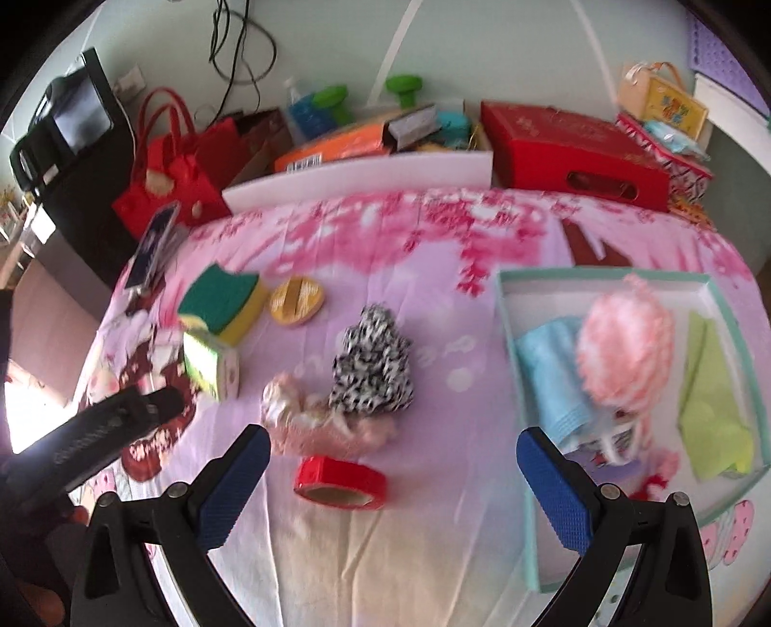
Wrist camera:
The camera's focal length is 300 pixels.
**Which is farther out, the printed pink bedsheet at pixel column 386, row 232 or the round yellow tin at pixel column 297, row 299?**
the printed pink bedsheet

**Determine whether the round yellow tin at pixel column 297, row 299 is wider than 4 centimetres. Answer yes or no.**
yes

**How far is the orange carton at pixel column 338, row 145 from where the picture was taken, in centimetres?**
34.6 centimetres

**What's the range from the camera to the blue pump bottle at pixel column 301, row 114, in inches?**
18.3 inches

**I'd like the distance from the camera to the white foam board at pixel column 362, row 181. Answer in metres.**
0.359 metres

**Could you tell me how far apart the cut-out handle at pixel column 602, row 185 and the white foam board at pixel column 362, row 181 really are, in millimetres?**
384 millimetres

